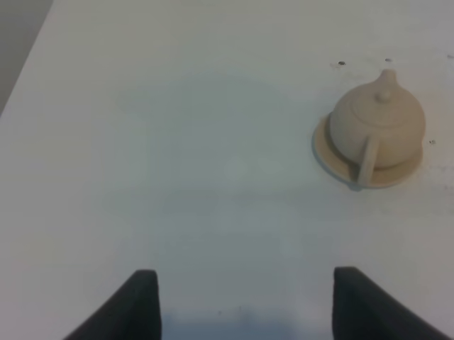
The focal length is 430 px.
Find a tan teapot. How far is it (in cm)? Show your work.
Position in the image: (376, 127)
Endpoints: (332, 169), (418, 101)
Apparent size = sqrt((418 - 332)^2 + (169 - 101)^2) = 110 px
True size ≈ 10.1 cm
Distance from the camera = focal length * true size / apparent size = 430 * 10.1 / 110 = 39.5 cm
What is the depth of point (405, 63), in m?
0.535
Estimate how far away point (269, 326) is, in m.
0.351
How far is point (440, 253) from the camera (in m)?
0.391
